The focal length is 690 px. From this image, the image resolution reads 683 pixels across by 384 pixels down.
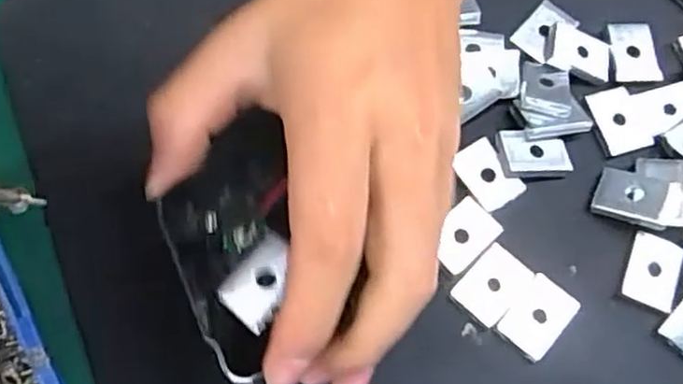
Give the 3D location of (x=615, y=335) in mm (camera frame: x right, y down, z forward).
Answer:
(103, 54, 265)

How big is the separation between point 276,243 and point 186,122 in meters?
0.048

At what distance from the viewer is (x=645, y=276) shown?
27.2cm

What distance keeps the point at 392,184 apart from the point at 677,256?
142mm

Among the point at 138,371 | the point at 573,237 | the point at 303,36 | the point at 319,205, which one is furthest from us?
the point at 573,237

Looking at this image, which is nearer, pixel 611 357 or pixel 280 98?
pixel 280 98

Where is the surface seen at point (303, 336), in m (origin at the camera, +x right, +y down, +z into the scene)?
(-0.011, 0.040, 0.189)

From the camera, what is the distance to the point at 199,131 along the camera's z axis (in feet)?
0.723

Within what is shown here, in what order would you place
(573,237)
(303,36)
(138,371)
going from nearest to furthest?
(303,36), (138,371), (573,237)

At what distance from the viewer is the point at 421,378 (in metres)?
0.256

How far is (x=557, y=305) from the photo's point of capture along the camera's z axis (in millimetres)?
262

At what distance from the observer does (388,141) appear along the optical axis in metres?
0.198

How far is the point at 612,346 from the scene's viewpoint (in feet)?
0.864

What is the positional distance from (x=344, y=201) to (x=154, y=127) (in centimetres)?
7.5

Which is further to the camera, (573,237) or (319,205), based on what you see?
(573,237)

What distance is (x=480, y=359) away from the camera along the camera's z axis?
261 millimetres

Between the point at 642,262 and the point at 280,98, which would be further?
the point at 642,262

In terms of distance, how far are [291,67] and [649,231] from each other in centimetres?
16.3

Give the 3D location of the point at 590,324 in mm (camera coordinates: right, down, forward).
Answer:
(94, 50, 265)

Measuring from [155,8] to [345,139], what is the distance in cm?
15.9

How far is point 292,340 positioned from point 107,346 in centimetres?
10.0

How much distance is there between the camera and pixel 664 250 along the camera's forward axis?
0.275 m

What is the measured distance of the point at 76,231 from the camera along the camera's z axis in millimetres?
269
